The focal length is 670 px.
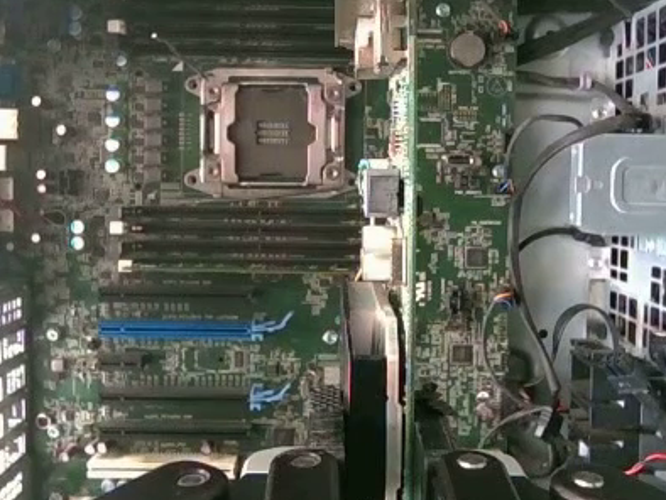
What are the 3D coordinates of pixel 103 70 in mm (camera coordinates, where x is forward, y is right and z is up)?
(386, -134, 106)

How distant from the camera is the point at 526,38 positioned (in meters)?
0.397

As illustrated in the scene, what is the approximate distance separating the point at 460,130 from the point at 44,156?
0.245 meters

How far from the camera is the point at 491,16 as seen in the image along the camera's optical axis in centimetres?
38.4

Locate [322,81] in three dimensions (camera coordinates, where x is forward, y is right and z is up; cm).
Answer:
(38.5, -0.6, 9.9)

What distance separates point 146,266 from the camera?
1.254 feet

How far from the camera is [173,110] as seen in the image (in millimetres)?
388

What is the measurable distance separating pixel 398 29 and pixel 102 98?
0.962 feet

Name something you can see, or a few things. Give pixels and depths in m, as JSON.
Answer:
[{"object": "gpu", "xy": [457, 217], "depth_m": 0.395}]

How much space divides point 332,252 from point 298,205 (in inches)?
1.34

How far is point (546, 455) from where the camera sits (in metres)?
0.402

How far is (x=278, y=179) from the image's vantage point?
39.0 centimetres

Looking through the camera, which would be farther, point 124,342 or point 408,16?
point 124,342

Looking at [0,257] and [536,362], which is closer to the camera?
[0,257]

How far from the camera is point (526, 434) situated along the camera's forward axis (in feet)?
1.326

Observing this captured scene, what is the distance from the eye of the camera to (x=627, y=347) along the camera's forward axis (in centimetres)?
38.2

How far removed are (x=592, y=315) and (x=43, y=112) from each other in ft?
1.154

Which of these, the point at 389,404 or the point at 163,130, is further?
the point at 163,130
